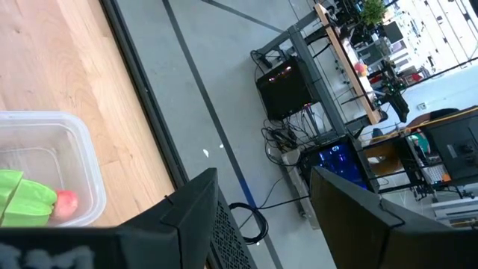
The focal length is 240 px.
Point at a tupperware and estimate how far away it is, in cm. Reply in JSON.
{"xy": [83, 161], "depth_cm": 25.8}
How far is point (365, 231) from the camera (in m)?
0.066
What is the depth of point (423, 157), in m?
2.216
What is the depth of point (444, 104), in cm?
307.6
